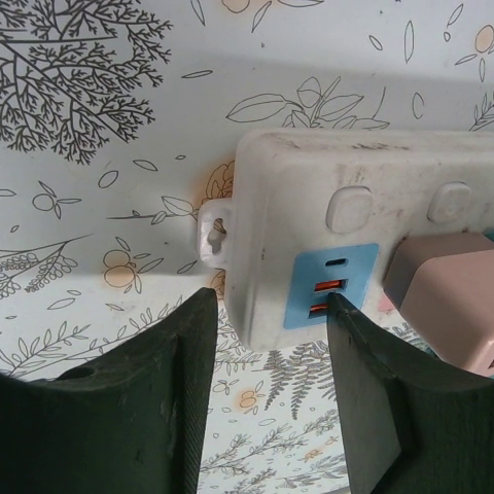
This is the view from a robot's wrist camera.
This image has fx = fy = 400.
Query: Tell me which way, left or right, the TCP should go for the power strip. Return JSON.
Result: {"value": "right"}
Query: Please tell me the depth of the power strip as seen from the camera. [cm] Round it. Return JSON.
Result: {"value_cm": 12}
